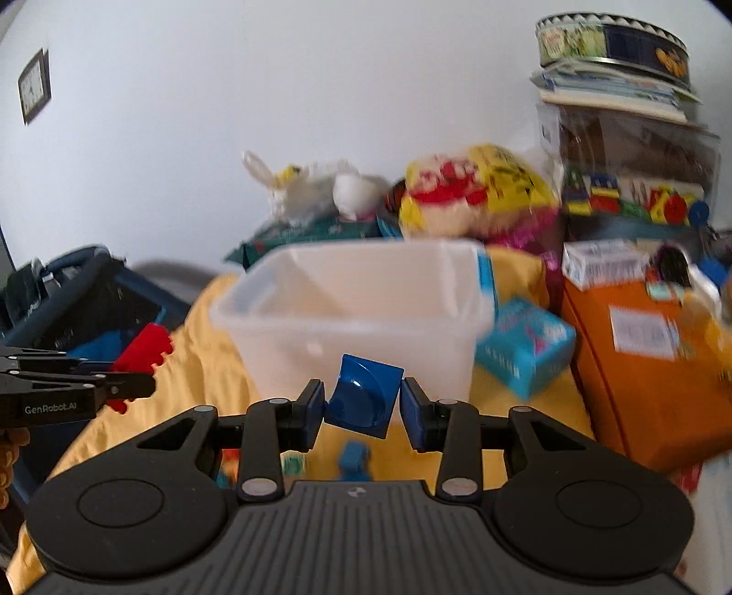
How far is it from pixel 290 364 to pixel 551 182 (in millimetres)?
451

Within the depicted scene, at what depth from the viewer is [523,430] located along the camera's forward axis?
2.96 inches

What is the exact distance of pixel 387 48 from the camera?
54.0 cm

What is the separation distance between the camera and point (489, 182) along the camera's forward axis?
1.465 feet

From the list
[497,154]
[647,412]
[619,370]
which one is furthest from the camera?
[497,154]

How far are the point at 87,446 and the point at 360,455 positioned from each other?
0.379 m

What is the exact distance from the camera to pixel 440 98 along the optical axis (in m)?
0.580

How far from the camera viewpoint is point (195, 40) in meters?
0.566

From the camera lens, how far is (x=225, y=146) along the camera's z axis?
28.79 inches

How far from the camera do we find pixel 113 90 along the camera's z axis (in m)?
0.651

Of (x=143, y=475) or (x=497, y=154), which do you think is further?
(x=497, y=154)

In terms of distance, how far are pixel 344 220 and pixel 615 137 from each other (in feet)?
1.689

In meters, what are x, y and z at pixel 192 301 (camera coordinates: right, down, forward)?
(-0.590, -0.024, 1.072)

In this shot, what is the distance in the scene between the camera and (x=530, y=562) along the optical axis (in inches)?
1.44

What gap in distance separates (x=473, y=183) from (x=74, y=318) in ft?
2.445

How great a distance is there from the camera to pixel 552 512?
4.5cm

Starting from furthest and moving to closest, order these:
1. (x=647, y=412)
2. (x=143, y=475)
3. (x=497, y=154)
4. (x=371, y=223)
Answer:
(x=371, y=223) > (x=497, y=154) > (x=647, y=412) > (x=143, y=475)

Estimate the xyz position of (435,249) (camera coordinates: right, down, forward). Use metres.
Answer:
(0.084, -0.069, 0.390)

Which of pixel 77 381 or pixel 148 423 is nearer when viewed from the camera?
pixel 77 381

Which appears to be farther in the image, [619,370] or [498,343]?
[498,343]

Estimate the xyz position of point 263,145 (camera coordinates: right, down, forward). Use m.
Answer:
(-0.236, -0.385, 0.716)

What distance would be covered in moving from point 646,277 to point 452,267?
269 millimetres

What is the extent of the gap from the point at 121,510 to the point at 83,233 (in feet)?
4.898
